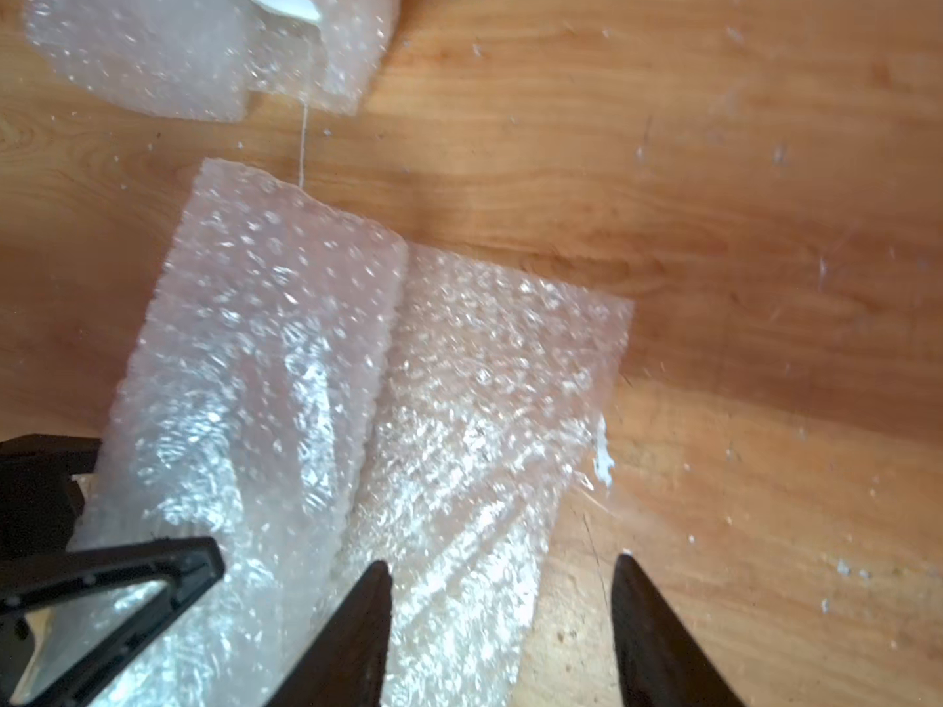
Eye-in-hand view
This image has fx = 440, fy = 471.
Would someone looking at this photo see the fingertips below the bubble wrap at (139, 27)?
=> Yes.
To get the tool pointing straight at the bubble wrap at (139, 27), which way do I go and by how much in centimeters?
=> I'd say 15.9 centimetres left and 11.2 centimetres up.
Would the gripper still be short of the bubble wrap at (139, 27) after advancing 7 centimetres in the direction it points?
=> yes
